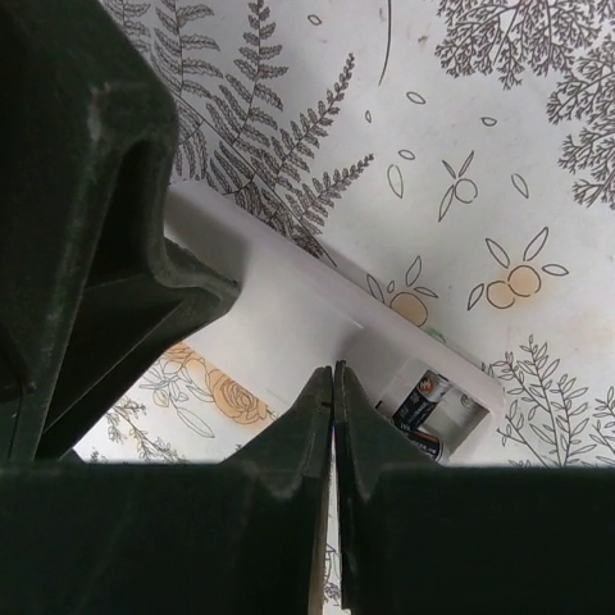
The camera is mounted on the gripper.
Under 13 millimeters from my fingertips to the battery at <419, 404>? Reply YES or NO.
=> NO
